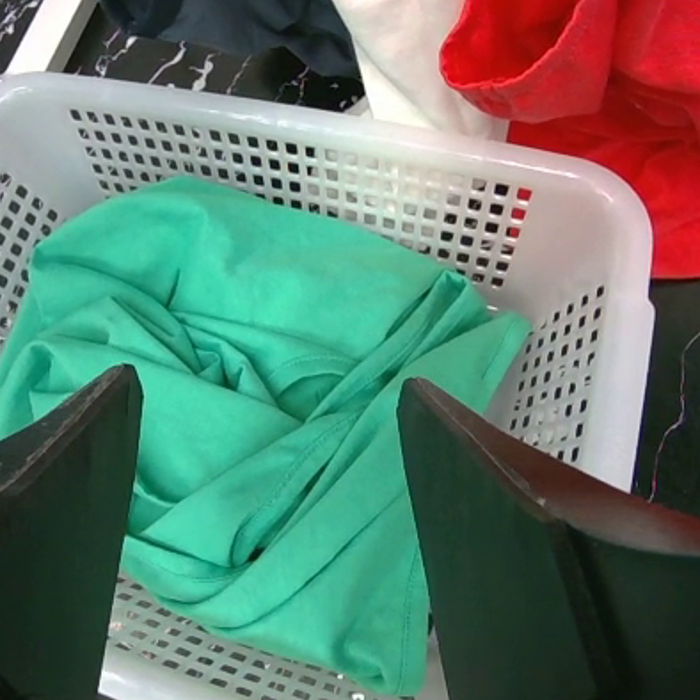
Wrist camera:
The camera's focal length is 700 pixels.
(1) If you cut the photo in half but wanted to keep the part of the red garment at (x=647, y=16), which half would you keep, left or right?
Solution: right
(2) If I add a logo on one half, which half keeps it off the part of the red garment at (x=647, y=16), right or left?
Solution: left
